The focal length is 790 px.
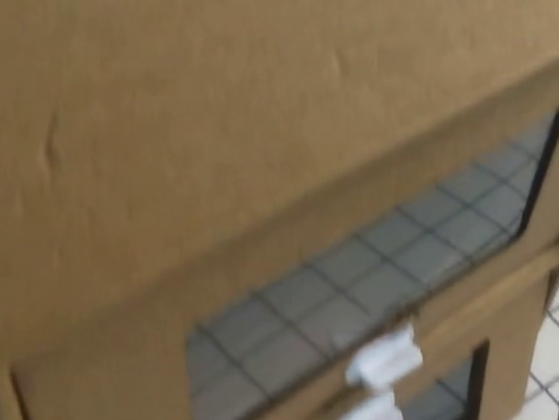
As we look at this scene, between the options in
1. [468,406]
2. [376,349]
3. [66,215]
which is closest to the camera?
[66,215]

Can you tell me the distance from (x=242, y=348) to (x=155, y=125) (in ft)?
0.251

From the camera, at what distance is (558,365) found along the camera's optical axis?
0.509m

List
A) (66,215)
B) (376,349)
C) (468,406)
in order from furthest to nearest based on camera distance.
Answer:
(468,406) → (376,349) → (66,215)

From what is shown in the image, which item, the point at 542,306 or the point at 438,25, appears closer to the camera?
the point at 438,25

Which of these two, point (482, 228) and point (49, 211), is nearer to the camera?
point (49, 211)

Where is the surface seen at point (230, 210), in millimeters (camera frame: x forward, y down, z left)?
(204, 0, 12)

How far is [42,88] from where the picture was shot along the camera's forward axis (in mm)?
232

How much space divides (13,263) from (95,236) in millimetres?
19

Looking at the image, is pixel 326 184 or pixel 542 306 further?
pixel 542 306

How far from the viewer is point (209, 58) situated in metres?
0.245

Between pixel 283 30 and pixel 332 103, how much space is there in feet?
0.122

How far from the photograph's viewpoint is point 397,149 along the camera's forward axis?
22.6cm

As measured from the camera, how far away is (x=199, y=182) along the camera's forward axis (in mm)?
210

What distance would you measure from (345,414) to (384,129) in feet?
0.468

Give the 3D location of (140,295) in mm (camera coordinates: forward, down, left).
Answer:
(190, 20, 33)

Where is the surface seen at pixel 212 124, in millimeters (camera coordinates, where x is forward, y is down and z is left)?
(225, -24, 19)

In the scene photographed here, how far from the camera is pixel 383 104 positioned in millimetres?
234

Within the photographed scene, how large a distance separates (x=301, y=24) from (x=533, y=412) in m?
0.326

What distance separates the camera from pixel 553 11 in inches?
10.72

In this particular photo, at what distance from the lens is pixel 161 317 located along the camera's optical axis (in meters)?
0.205

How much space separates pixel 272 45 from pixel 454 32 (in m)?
0.060

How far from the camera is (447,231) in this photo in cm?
29.7
